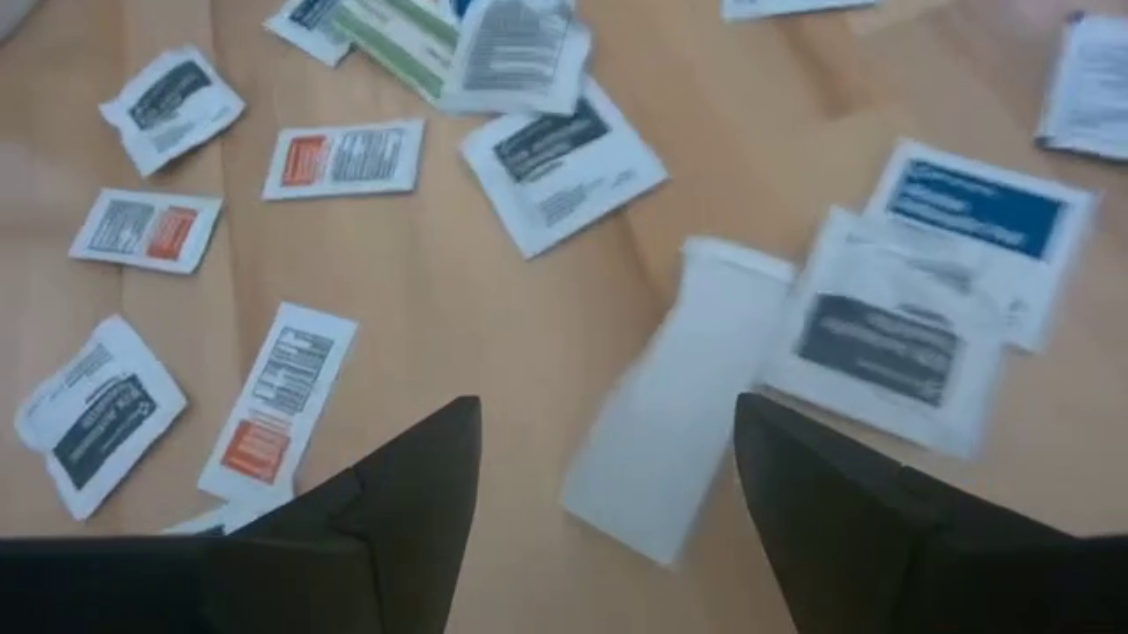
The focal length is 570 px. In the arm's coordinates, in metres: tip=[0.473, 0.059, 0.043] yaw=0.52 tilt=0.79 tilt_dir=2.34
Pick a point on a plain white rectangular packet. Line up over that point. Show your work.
Plain white rectangular packet: pixel (675, 404)
Spot straight below the gripper: (640, 456)
Offset right in the image ≈ 0.010 m
Offset up in the image ≈ 0.013 m
Image right, in the arm's axes = (cos(yaw), sin(yaw)) = (cos(0.52), sin(0.52)) = (0.868, 0.497)
Image up, in the arm's axes = (-sin(yaw), cos(yaw)) = (-0.497, 0.868)
Move = offset right * image right + offset up * image up = 0.010 * (0.868, 0.497) + 0.013 * (-0.497, 0.868) = (0.002, 0.016) m
New position = tip + move = (0.473, 0.059) + (0.002, 0.016) = (0.475, 0.075) m
Distance to move = sqrt(0.002^2 + 0.016^2) = 0.016 m
Lined up before the move (within 0.02 m)? 0.016 < 0.02, so yes
